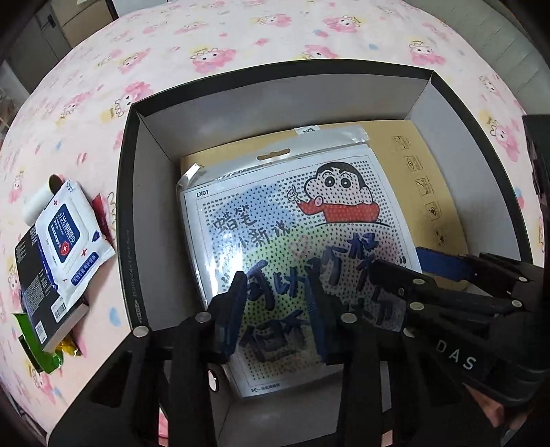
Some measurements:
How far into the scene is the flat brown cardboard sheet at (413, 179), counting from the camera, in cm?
About 18.0cm
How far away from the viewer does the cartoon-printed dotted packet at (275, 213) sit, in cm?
About 15.3cm
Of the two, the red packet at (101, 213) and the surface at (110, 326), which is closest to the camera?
The surface at (110, 326)
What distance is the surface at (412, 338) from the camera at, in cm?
About 6.0cm
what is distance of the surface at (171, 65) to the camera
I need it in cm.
About 24.6cm
